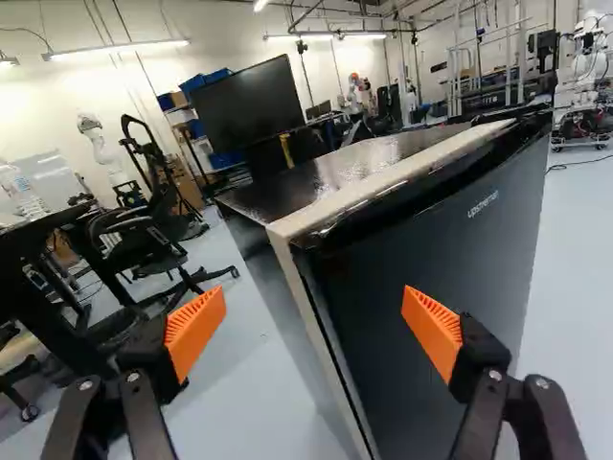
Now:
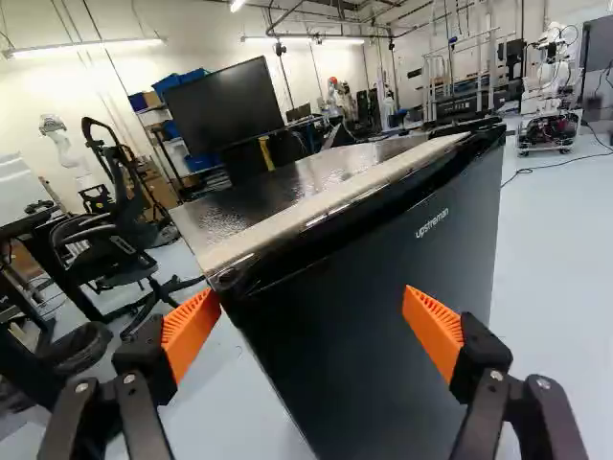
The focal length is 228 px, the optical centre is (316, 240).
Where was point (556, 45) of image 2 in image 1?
[593, 35]
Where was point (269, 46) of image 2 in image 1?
[291, 44]
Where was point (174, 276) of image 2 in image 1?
[201, 267]
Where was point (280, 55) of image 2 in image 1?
[301, 52]
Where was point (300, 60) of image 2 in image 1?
[321, 57]
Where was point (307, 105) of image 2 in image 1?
[328, 103]
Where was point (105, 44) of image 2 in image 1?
[135, 46]
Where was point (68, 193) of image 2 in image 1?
[102, 188]
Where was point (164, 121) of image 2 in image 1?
[190, 120]
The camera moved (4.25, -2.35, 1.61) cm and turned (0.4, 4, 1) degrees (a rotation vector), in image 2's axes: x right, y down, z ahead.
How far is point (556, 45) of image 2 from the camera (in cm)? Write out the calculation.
Same point in image 1: (593, 35)
Lens distortion: too large to triangulate
Depth ≈ 176.9 cm
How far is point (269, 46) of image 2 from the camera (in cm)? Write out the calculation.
Same point in image 1: (291, 44)
Lens distortion: small
With the camera's turn undone = (291, 44) rotated by (-0.4, -4, -1) degrees = (272, 45)
Parallax in x = 272 - 269 = 3 px, too small to triangulate
Depth ≈ 541.8 cm
